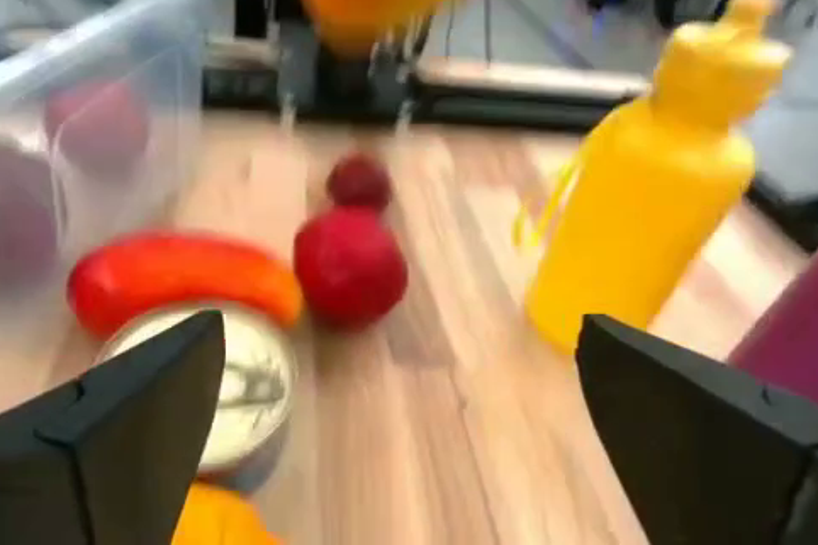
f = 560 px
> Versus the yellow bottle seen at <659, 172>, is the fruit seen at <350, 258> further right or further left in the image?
Left.
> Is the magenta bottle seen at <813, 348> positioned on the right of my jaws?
Yes.
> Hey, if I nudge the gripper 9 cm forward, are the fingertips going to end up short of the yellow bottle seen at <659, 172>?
Yes.
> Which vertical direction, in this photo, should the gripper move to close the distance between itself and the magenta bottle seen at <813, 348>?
Down.
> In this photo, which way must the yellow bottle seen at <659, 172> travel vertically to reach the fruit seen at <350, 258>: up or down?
Down.
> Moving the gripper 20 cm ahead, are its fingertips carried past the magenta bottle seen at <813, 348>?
Yes.
